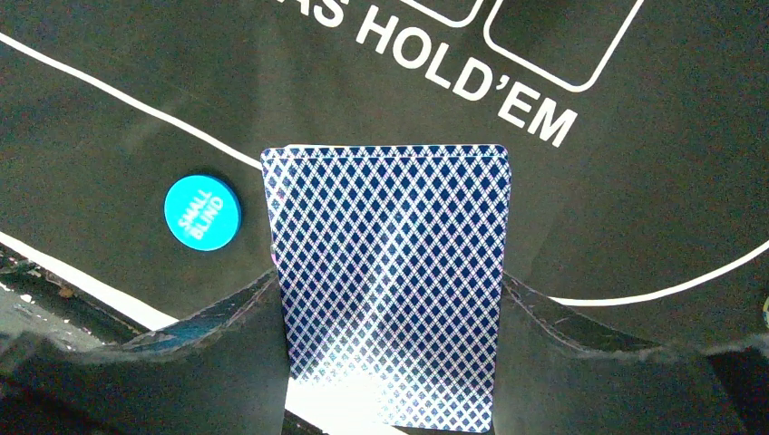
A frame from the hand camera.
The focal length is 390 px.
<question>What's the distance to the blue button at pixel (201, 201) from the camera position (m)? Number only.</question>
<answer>0.252</answer>
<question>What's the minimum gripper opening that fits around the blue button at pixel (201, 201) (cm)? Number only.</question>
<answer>5.2</answer>
